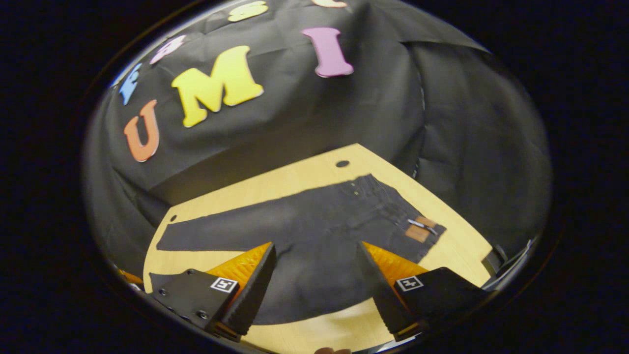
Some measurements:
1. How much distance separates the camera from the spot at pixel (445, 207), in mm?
247 millimetres
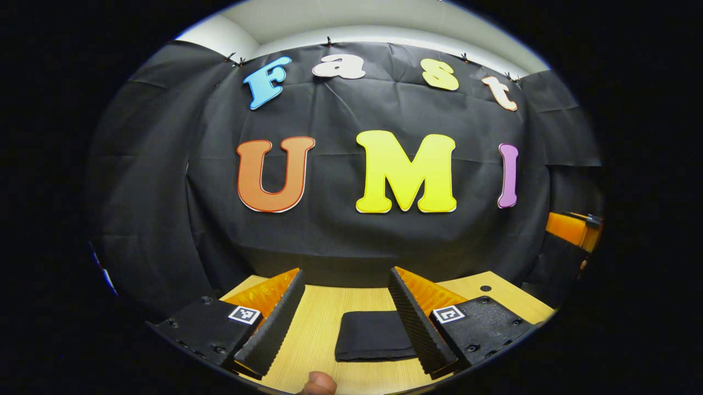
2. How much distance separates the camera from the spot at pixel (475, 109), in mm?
487 millimetres
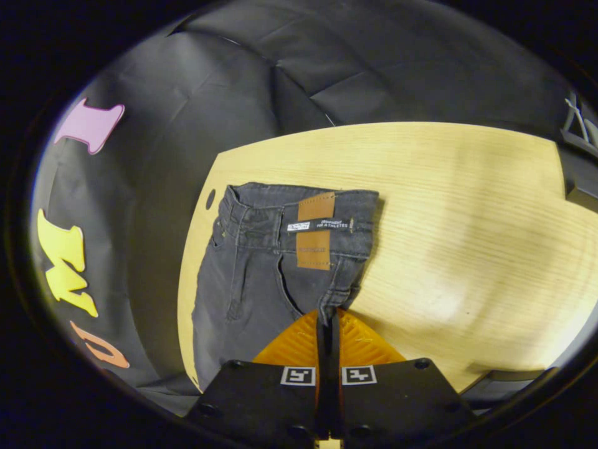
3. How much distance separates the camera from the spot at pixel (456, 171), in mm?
89 millimetres
